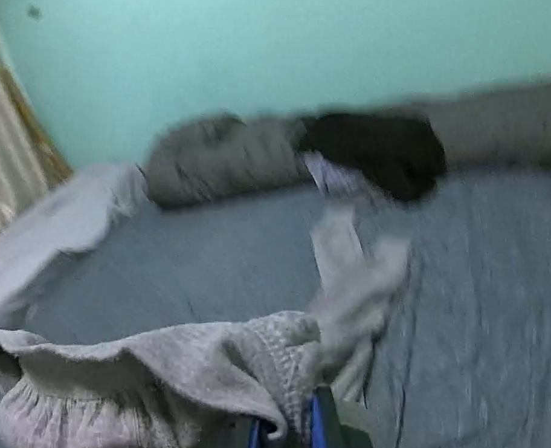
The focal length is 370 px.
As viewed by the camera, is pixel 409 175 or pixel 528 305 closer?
pixel 528 305

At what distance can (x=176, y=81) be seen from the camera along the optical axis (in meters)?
1.45

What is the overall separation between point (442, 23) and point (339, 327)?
1.05m

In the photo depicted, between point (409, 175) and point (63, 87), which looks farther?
point (63, 87)

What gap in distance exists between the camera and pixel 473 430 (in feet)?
1.19

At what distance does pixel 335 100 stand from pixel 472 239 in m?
0.79

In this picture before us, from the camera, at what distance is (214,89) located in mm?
1419

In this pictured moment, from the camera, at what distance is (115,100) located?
5.202 ft

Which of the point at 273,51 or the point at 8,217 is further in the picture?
the point at 8,217

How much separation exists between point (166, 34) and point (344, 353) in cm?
139.4

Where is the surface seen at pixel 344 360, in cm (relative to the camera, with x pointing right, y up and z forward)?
(10.2, -19.8, 51.5)

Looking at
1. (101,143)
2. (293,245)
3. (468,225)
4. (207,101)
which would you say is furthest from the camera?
(101,143)

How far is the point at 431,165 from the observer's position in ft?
2.85

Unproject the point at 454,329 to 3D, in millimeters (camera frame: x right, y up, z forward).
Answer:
(276, -151, 506)

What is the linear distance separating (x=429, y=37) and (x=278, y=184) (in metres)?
0.71

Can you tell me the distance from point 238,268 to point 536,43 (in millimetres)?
1172

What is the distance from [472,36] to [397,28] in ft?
0.81

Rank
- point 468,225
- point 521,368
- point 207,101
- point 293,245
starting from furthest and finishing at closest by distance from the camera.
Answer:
point 207,101, point 293,245, point 468,225, point 521,368

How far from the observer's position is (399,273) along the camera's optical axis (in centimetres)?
63.0

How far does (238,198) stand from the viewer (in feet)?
3.79

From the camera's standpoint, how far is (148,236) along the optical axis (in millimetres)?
1149

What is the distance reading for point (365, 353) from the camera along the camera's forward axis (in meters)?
0.52

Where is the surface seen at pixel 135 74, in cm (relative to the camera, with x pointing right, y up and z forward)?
(-60.7, 69.2, 148.1)
